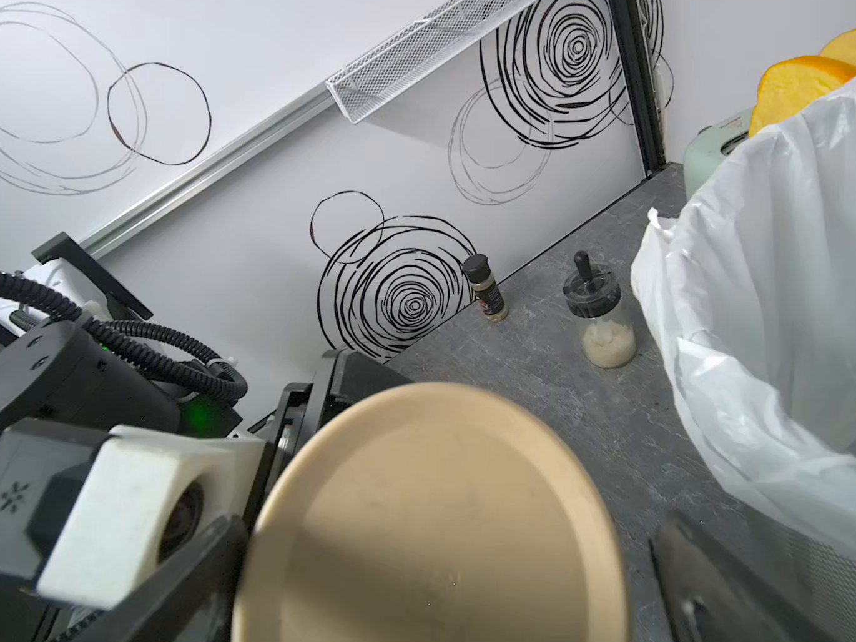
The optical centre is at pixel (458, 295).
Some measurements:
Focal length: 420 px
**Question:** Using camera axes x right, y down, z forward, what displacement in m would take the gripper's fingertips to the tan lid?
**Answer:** (-0.005, -0.001, -0.007)

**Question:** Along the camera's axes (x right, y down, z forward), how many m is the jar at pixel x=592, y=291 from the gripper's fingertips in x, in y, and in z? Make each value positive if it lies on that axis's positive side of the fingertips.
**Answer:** (0.156, -0.053, 0.376)

